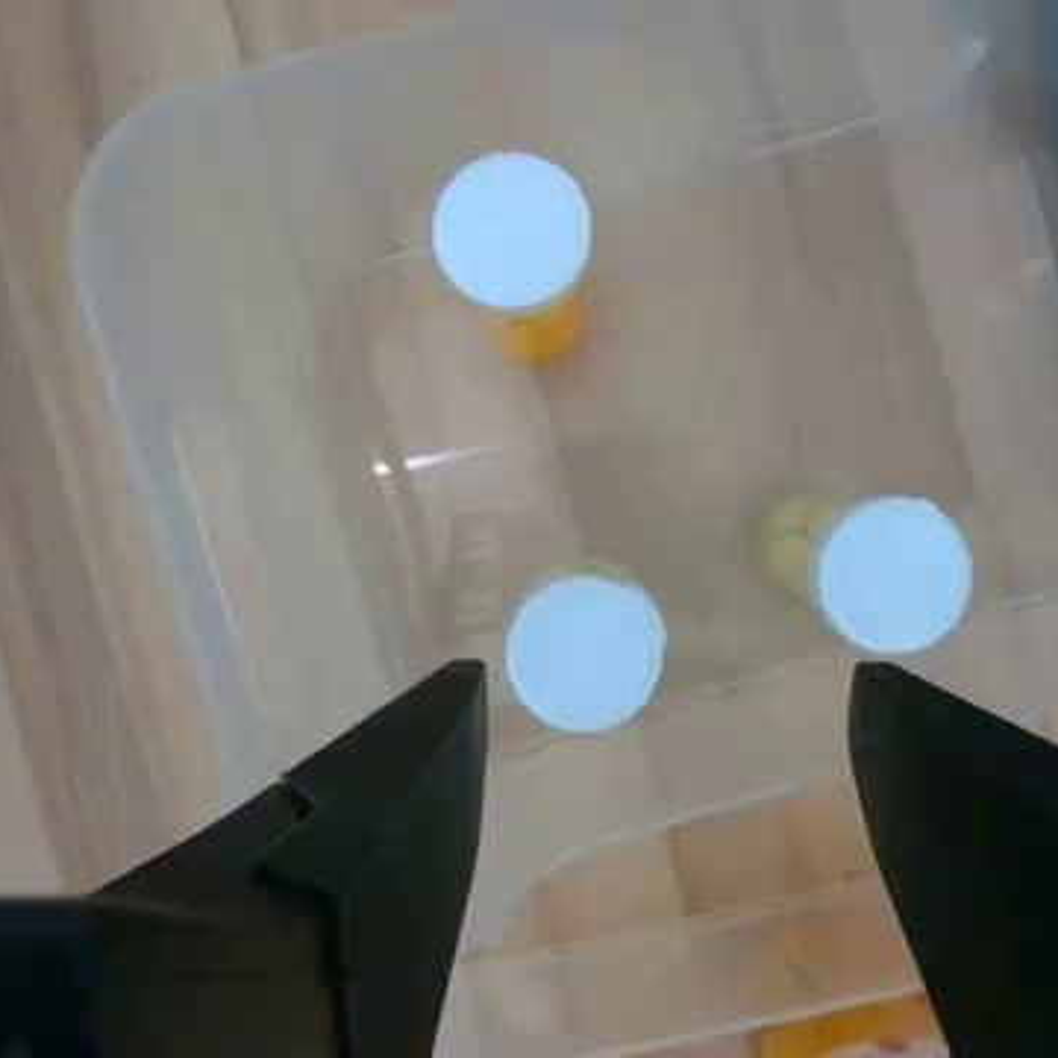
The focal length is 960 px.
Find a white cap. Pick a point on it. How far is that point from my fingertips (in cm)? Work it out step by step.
Where the fingertips would meet: pixel (685, 697), depth ~ 10.9 cm
White cap: pixel (515, 207), depth ~ 15.4 cm
Ahead = object depth - fingertip depth = 15.4 - 10.9 = 4.5 cm
Right of the fingertips ~ -2.3 cm
Down from the fingertips ~ -7.1 cm
Total distance = sqrt(ahead**2 + right**2 + down**2) = sqrt(4.5**2 + (-2.3)**2 + (-7.1)**2) = 8.7 cm
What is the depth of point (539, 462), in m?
0.222
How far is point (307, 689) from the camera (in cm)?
22.4
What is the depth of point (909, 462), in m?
0.222
